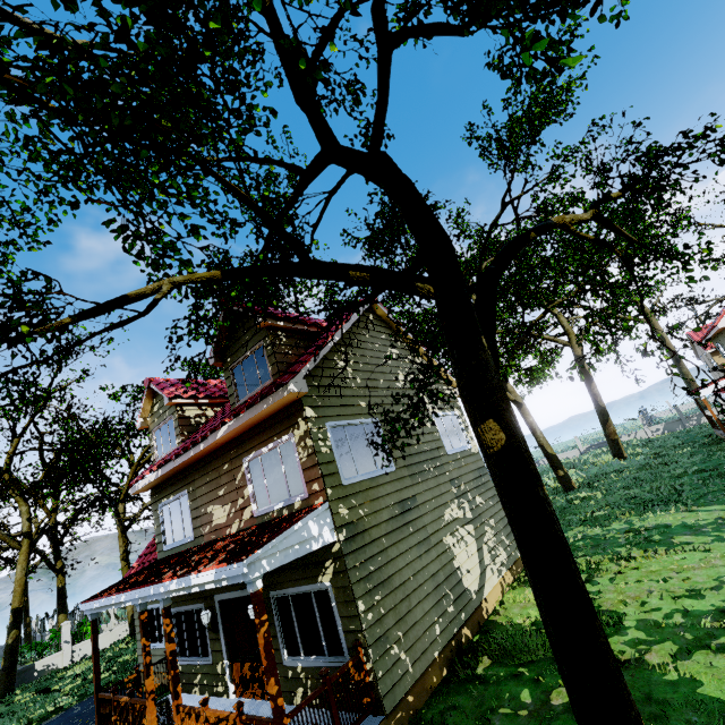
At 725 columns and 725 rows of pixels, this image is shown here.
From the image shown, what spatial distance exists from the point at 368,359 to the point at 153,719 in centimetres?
909

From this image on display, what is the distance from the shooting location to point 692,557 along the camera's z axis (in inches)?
345

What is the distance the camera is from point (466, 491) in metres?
11.3

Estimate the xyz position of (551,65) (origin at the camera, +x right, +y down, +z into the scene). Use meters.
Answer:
(1.60, -2.53, 3.08)

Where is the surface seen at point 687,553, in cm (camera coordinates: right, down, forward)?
(815, 479, 910)

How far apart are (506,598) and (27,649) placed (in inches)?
1615

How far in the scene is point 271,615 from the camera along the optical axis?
7.96m

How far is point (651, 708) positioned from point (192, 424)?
11.8 meters

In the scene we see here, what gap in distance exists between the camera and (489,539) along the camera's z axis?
1111 centimetres

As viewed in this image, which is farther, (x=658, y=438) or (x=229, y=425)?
(x=658, y=438)

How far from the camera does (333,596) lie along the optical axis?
22.6 feet

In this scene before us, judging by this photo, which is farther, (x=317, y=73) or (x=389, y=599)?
(x=389, y=599)

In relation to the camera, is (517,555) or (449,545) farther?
(517,555)

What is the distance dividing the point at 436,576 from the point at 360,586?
2.61 metres

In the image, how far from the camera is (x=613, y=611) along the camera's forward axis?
25.0 ft

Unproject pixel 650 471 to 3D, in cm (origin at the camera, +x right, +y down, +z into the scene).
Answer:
(1571, 596, 1975)

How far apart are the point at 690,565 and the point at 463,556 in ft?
16.6

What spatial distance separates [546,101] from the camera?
16.5 meters

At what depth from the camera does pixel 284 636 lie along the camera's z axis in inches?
304

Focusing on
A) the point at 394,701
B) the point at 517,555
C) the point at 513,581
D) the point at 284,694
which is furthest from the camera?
the point at 517,555

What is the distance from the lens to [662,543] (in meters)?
9.81

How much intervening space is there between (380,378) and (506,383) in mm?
17461

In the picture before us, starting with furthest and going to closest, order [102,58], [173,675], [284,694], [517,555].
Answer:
[517,555] → [284,694] → [173,675] → [102,58]
